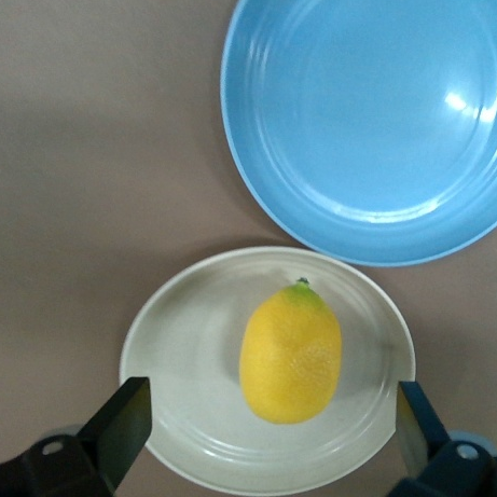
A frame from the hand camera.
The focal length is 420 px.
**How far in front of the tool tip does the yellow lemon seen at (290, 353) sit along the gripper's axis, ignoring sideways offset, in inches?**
approx. 2.8in

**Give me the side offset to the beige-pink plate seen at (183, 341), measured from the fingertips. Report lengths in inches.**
2.7in to the left

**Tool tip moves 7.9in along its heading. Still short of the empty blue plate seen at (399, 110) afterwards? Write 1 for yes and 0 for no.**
0

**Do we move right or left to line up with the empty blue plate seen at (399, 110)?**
right

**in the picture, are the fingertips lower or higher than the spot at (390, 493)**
higher

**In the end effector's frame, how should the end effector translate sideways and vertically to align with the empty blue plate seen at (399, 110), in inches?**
2.7in to the right; 5.3in up

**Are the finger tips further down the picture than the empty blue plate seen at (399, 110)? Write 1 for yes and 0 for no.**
1

